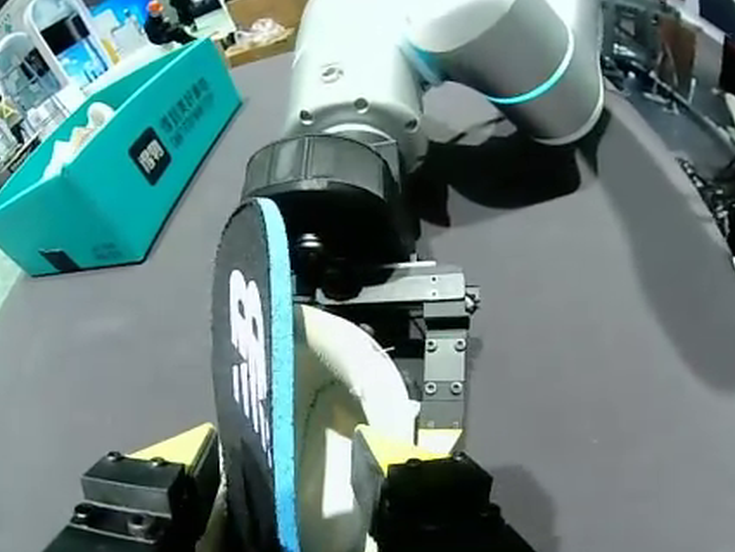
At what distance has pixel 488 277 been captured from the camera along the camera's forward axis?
0.845 ft

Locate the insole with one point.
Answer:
(249, 402)

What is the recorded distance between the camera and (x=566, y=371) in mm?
203

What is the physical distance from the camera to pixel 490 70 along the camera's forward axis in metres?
0.204

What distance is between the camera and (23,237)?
0.314 m

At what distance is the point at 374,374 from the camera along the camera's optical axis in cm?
13.2

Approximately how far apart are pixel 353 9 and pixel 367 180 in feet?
0.608

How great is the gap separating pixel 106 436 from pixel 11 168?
10.050ft

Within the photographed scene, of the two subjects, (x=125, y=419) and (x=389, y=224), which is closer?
(x=389, y=224)

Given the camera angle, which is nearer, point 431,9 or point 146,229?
point 431,9

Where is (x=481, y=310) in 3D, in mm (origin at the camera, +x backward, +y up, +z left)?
(-242, -23, -79)

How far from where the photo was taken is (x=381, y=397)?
128 millimetres

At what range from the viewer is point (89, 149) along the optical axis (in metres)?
0.265

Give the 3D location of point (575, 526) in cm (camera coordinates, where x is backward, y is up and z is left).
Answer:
(-14.4, -13.3, -12.5)

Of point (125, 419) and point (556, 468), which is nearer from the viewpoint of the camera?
point (556, 468)

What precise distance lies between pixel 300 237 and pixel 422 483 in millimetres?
105

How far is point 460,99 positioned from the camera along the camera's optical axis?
1.388ft

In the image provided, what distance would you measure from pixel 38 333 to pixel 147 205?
0.226 metres
